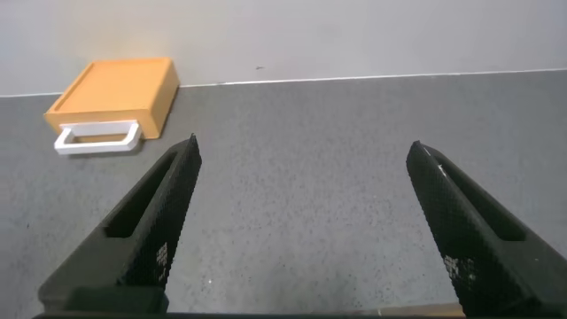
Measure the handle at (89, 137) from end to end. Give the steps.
Real size: about 15.3 cm
Edges: (56, 139), (140, 135)
Size in the image = sqrt((140 - 56)^2 + (139 - 135)^2) = 84 px
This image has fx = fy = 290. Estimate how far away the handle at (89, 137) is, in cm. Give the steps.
Depth = focal length * real size / size in the image = 290 * 15.3 / 84 = 52.8 cm
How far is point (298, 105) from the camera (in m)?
0.664
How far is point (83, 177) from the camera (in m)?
0.526
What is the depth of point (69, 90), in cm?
59.0
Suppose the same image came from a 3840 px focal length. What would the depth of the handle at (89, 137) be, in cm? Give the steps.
Depth = focal length * real size / size in the image = 3840 * 15.3 / 84 = 699.4 cm
